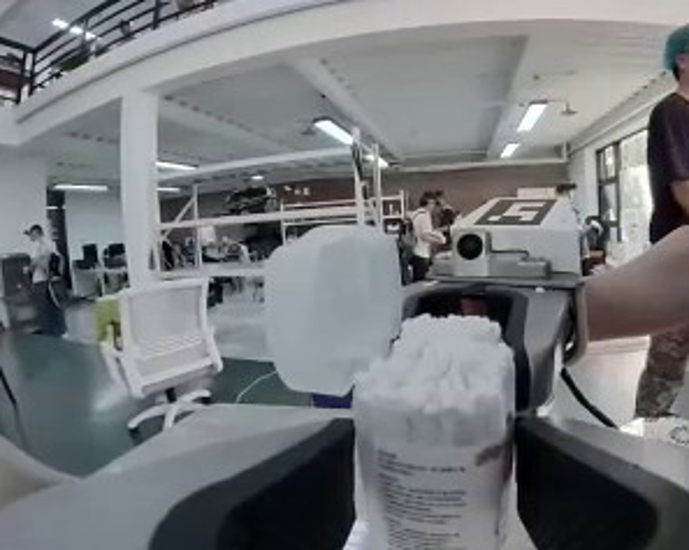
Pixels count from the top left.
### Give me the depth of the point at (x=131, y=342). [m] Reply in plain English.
About 1.60 m from the camera.

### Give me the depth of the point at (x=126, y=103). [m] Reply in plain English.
About 2.82 m from the camera.

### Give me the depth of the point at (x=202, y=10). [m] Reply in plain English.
About 2.74 m from the camera.

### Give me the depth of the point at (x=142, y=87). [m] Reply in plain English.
About 2.74 m from the camera.

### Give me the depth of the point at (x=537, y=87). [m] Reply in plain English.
About 3.30 m from the camera.

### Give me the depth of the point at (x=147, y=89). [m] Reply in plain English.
About 2.77 m from the camera.

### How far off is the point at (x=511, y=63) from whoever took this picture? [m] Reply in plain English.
2.78 m, roughly.

